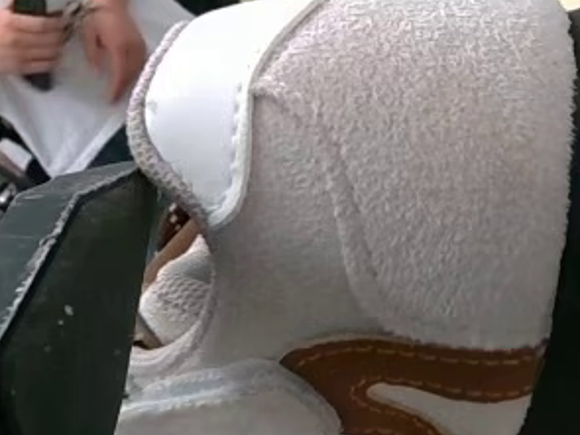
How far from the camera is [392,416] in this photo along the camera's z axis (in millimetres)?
104

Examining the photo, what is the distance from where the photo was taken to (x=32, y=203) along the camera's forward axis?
0.079 m

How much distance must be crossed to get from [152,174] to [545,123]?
0.164 ft

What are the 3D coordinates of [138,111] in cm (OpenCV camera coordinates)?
(-2.0, -1.4, 10.5)

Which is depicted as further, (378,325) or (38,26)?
(38,26)

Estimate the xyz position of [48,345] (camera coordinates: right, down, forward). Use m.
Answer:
(-0.021, 0.011, 0.069)

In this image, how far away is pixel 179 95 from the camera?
99mm

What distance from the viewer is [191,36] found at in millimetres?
107

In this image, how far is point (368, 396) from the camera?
103 millimetres

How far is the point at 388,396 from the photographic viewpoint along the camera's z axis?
0.102m

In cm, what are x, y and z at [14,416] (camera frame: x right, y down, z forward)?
(-2.1, 1.5, 6.3)

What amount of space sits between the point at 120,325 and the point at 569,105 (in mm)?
56

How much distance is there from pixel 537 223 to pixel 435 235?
0.012m

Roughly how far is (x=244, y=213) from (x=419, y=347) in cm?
2.7

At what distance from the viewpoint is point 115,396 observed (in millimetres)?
85

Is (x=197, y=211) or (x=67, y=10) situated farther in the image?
(x=67, y=10)

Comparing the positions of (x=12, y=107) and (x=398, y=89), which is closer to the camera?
(x=398, y=89)

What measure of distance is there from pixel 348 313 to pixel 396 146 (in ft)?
0.070

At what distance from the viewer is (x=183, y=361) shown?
0.111m

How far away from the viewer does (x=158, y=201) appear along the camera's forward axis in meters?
0.105
